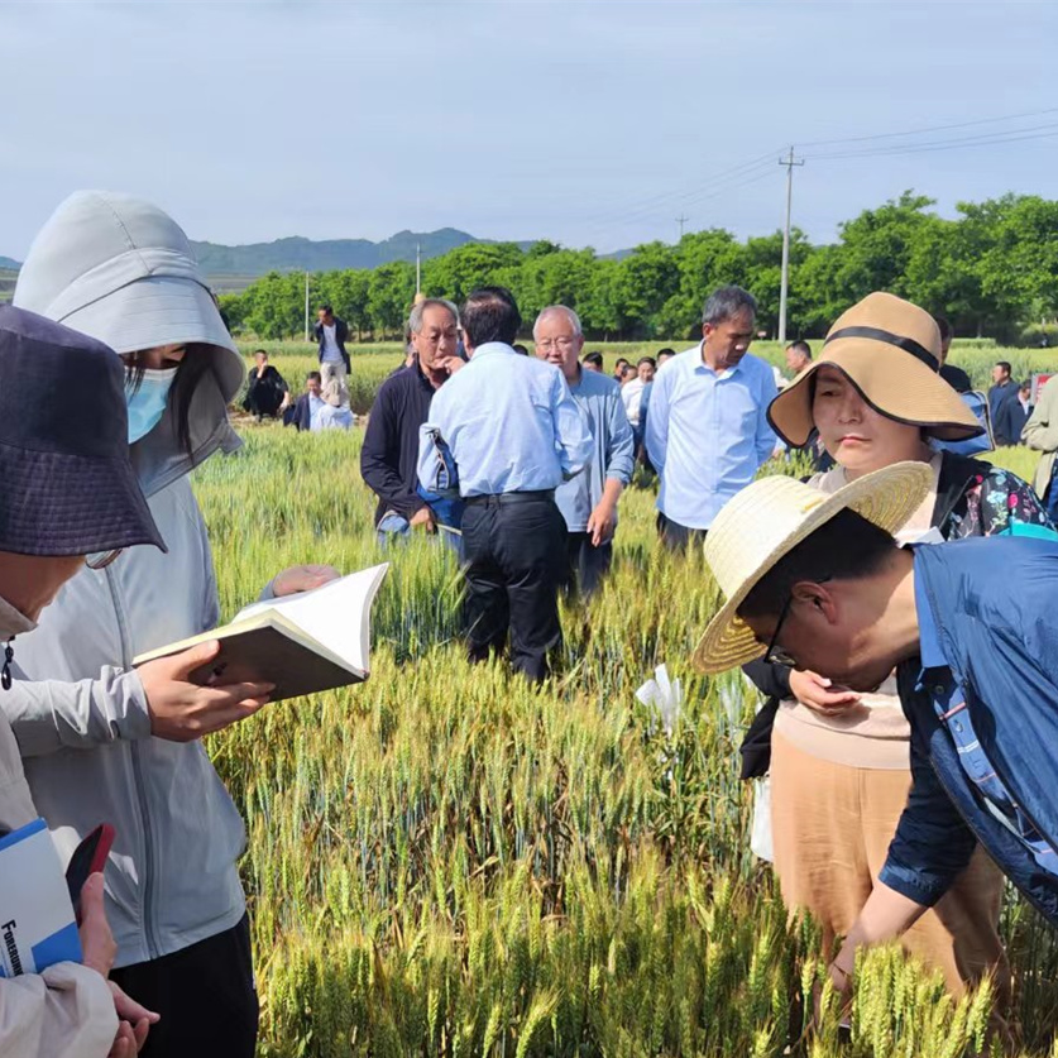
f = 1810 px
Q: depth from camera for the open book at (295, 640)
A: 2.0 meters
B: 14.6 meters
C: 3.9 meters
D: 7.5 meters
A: A
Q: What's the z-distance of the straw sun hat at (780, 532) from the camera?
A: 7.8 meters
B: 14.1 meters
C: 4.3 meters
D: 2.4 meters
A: D
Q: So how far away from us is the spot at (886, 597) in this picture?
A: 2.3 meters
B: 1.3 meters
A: A
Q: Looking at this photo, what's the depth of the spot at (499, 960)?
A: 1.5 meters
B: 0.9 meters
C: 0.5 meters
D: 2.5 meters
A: D
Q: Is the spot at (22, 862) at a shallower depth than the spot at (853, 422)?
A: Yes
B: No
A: A
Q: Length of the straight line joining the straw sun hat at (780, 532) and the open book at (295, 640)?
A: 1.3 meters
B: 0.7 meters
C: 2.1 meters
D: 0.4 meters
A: B
